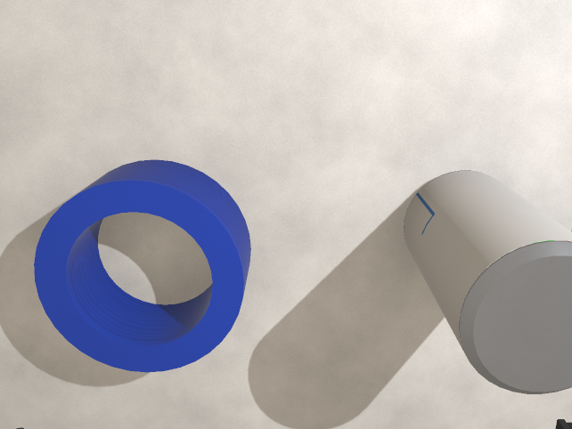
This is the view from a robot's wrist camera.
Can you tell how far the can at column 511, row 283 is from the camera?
7.9 in
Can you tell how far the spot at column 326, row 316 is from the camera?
13.5 in
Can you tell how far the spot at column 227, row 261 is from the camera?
11.0 in
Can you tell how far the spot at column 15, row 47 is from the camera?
11.6 in
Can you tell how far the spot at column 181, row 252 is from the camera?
13.0 in
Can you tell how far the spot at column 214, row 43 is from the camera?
11.5 in
